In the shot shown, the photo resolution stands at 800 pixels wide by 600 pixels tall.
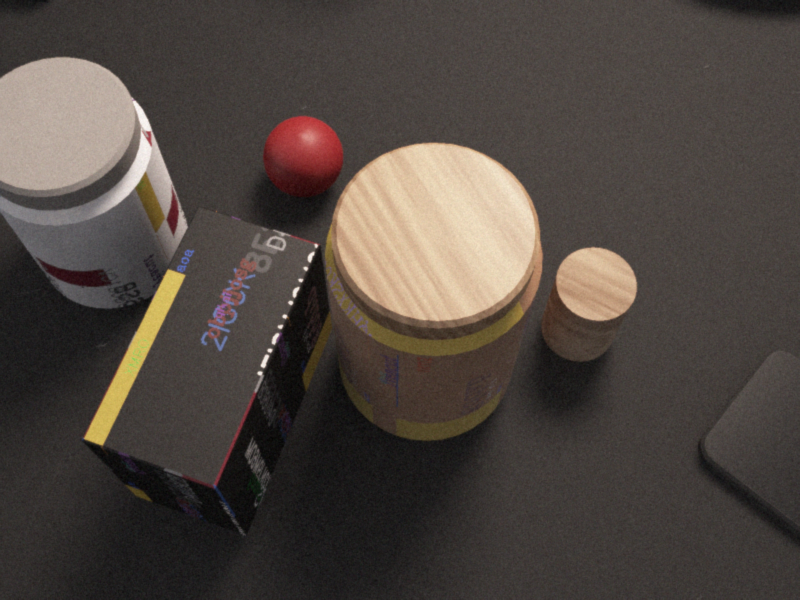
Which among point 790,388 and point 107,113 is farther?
point 790,388

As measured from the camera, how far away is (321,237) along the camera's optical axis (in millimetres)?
518

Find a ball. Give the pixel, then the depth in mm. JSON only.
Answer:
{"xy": [303, 156], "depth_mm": 494}

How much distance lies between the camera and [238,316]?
15.85 inches

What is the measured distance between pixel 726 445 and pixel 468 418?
119 millimetres

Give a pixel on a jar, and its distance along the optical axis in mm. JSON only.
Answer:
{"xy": [86, 182], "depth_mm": 404}

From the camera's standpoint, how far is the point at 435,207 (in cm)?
37.2

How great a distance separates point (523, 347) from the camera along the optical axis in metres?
0.49

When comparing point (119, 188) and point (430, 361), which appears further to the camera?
point (119, 188)

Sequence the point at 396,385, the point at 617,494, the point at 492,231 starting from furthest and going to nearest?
the point at 617,494 > the point at 396,385 > the point at 492,231

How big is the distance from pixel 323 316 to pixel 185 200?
0.11 metres

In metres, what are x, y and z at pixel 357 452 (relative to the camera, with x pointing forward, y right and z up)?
(0.473, -0.020, -0.070)

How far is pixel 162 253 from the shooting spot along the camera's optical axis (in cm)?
47.9

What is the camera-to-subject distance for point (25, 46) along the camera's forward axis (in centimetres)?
56.5

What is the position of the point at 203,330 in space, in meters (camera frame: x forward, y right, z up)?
(0.400, -0.076, -0.012)

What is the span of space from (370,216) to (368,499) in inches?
5.99

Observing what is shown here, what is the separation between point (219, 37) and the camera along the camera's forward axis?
568 mm

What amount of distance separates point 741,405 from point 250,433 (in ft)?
0.75

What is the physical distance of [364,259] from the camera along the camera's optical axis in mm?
364
